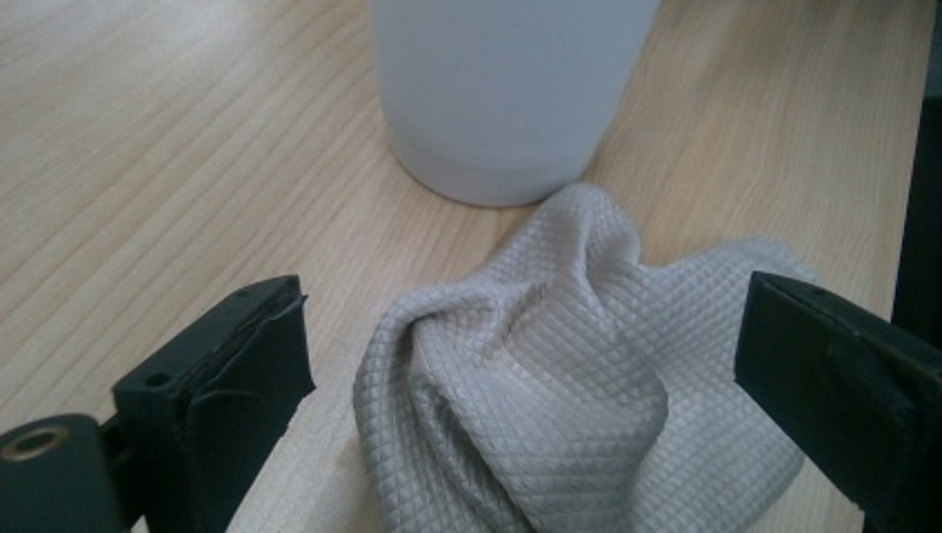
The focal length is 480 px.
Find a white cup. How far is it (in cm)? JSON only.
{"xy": [505, 72], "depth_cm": 12.2}
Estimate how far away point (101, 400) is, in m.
0.14
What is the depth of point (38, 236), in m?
0.16
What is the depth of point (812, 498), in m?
0.14
